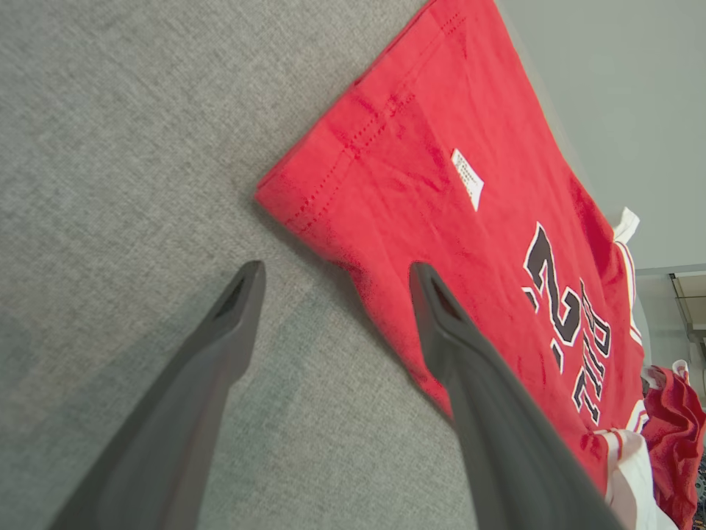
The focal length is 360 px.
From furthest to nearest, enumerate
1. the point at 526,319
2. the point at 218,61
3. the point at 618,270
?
the point at 618,270
the point at 526,319
the point at 218,61

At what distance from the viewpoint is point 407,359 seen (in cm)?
15.1

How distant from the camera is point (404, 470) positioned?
16.0cm

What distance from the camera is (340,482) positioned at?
141 mm

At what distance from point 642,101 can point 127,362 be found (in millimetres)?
725

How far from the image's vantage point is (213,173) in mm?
106

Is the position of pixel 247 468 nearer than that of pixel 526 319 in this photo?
Yes

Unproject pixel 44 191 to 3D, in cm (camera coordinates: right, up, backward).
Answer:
(-7.6, 1.8, -8.1)

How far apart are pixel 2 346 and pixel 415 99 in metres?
0.166

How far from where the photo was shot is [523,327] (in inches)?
7.70

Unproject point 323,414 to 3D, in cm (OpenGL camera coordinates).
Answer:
(-1.1, -5.5, -13.3)

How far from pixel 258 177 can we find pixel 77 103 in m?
0.052

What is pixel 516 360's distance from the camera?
0.191 metres

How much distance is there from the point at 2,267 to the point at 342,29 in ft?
0.457

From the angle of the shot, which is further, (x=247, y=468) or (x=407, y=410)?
(x=407, y=410)

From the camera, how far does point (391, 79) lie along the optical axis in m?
0.150

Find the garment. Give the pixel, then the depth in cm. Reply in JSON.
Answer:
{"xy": [443, 191], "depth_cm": 16.0}

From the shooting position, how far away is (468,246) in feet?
0.566
